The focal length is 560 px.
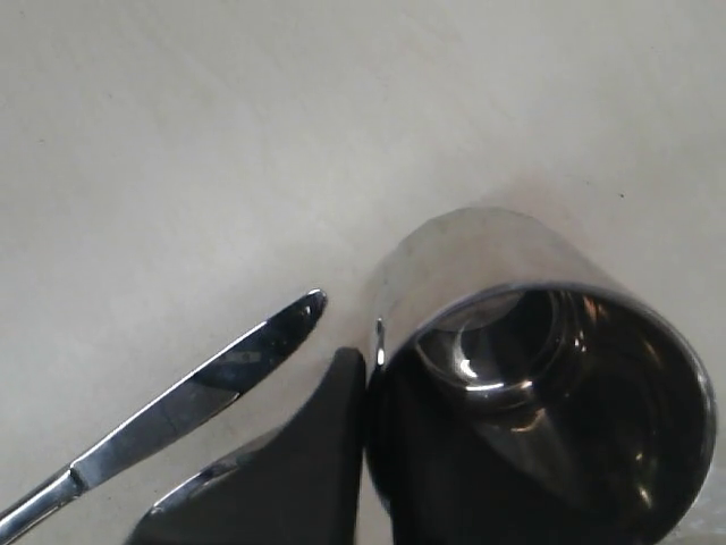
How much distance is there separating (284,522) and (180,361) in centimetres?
15.0

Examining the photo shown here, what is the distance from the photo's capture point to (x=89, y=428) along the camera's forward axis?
193 millimetres

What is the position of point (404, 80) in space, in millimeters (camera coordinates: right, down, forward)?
(16, -63, 207)

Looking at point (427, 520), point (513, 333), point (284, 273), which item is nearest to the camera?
point (427, 520)

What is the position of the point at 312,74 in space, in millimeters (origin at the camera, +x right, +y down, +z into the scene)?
(-18, -64, 204)

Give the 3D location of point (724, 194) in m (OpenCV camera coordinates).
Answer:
(0.139, -0.021, 0.216)

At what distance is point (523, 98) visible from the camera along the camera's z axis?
21.1 cm

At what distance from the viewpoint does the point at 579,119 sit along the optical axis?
21.2cm

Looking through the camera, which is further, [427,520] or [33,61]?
[33,61]

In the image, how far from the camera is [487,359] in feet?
0.576

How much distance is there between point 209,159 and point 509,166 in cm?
11.0

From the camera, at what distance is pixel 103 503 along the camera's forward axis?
7.60 inches

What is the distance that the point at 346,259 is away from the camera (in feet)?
0.667

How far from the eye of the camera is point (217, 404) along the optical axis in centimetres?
19.7

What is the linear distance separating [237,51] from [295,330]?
0.103m

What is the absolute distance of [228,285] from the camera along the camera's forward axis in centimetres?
19.9

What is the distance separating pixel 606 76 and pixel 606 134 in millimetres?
22

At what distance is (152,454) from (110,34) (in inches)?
5.81

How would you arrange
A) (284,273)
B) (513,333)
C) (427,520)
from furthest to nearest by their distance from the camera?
1. (284,273)
2. (513,333)
3. (427,520)

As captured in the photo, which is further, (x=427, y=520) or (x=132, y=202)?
(x=132, y=202)

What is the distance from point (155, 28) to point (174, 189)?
0.188 feet

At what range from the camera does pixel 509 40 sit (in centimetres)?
21.1
